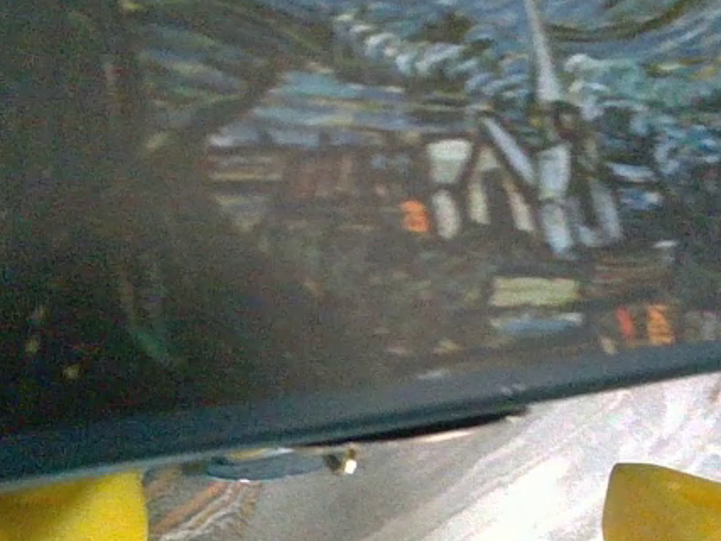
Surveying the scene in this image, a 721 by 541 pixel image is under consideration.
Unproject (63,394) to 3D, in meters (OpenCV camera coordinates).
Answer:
(-0.018, 0.008, 0.040)

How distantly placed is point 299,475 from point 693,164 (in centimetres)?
8.3

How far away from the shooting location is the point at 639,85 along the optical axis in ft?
0.201

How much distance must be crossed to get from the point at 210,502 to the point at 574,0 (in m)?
0.093

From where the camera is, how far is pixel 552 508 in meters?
0.134

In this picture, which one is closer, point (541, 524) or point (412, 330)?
point (412, 330)

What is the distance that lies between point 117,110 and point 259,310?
0.052 ft

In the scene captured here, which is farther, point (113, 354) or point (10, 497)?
point (10, 497)

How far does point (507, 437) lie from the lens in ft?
0.438

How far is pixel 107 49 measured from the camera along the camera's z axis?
0.044 m

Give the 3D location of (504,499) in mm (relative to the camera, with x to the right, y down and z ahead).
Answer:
(28, 45, 130)

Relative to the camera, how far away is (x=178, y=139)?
44mm

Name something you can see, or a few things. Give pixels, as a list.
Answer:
- small dark nub (259,465)

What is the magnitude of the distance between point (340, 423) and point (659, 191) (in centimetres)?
3.6

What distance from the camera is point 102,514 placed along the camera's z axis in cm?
8.1

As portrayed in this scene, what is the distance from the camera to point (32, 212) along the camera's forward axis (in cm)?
4.0

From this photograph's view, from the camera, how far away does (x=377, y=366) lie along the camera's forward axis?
46mm

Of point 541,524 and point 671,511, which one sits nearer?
point 671,511
